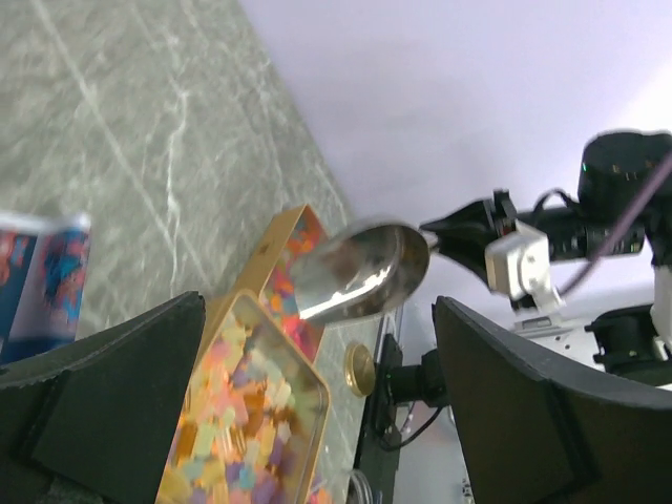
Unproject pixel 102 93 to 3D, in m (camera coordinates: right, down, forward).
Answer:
(-0.209, -0.145, 0.366)

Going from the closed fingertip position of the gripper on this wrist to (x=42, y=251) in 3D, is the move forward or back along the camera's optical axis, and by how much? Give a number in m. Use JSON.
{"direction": "forward", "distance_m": 0.129}

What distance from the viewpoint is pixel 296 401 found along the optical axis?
48.0 centimetres

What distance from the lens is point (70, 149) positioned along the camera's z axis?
32.7cm

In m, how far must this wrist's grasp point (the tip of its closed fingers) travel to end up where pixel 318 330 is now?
0.38

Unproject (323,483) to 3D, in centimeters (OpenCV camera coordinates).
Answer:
(-1.3, 28.6, 51.1)

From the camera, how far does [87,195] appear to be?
13.00 inches

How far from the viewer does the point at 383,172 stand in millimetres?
795

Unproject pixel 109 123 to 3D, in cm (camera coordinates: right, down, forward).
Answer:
(-20.1, -11.8, 36.5)

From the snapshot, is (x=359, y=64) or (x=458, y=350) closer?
(x=458, y=350)

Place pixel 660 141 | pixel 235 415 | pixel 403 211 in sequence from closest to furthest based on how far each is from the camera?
pixel 660 141, pixel 235 415, pixel 403 211

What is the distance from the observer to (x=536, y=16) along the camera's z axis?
0.59 meters

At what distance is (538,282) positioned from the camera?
1.072 feet

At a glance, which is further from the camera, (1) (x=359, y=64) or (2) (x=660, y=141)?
(1) (x=359, y=64)

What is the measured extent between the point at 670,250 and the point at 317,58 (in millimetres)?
565

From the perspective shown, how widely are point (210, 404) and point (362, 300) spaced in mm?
186

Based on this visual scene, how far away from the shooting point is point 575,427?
6.2 centimetres

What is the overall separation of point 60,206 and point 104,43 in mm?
176

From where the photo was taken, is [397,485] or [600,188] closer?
[600,188]

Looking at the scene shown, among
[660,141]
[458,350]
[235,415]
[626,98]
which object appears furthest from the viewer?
[626,98]

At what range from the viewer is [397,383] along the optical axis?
0.71 m

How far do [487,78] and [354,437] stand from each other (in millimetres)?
597

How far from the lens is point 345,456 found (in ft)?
1.88

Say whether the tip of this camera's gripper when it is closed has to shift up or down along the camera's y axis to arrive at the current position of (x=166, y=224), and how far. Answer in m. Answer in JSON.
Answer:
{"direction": "up", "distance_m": 0.047}

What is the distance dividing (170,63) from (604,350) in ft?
2.17

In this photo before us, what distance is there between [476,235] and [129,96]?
14.22 inches

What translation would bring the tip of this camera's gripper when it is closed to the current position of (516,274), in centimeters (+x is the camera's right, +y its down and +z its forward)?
(14.8, -0.2, 17.2)
